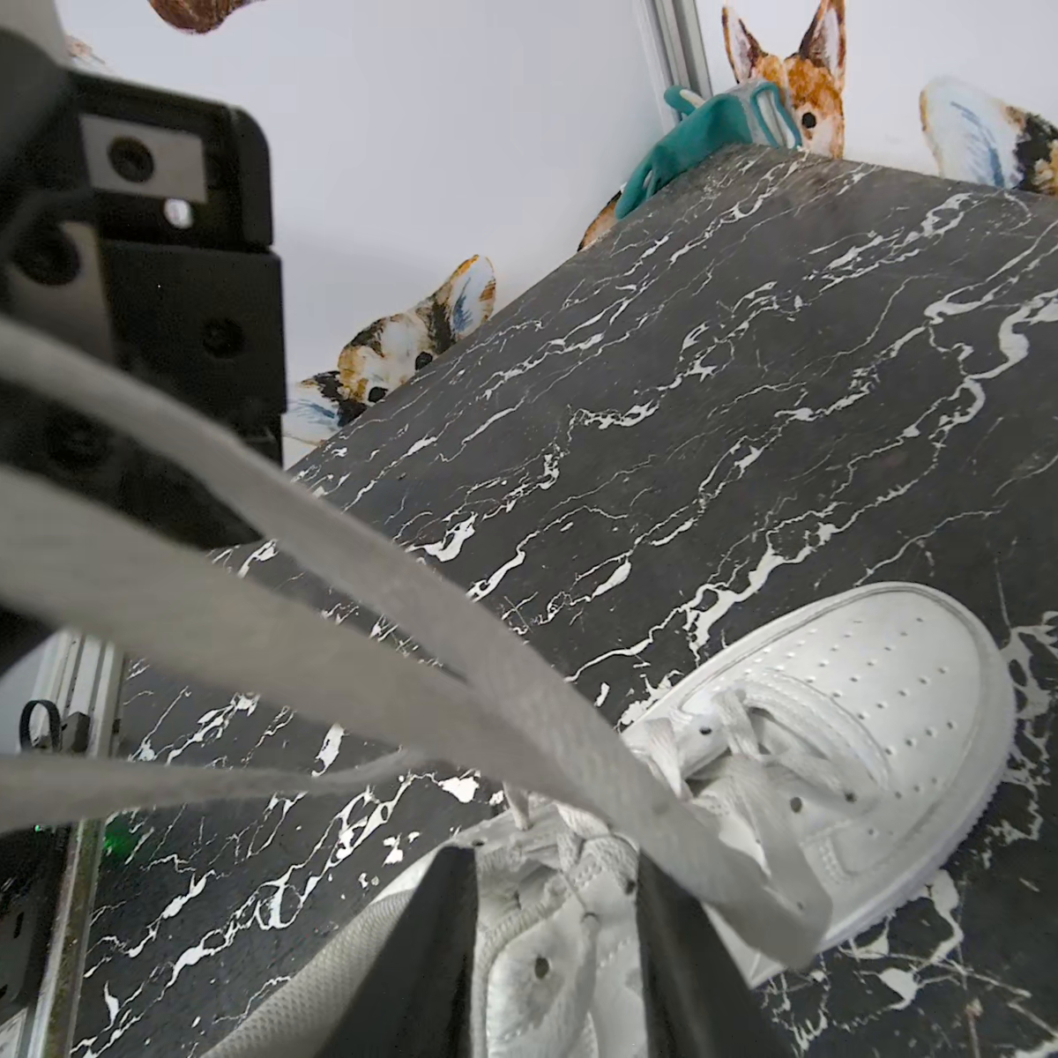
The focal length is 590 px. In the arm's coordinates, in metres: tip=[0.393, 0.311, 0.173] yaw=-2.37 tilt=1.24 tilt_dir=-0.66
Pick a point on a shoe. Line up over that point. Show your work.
Shoe: pixel (835, 736)
Going straight down, the gripper lands at: (558, 873)
Error right in the image ≈ 0.052 m
Error up in the image ≈ 0.052 m
Image right, in the arm's axes = (cos(yaw), sin(yaw)) = (cos(-2.37), sin(-2.37)) = (-0.717, -0.697)
Image up, in the arm's axes = (-sin(yaw), cos(yaw)) = (0.697, -0.717)
Move = error right · image right + error up · image up = 0.052 · (-0.717, -0.697) + 0.052 · (0.697, -0.717) = (-0.001, -0.074) m
Goal = tip + move = (0.393, 0.311) + (-0.001, -0.074) = (0.392, 0.237) m
Length of the move = √((-0.001)² + (-0.074)²) = 0.074 m
Lined up before moving (within 0.02 m)? 0.074 ≥ 0.02, so no
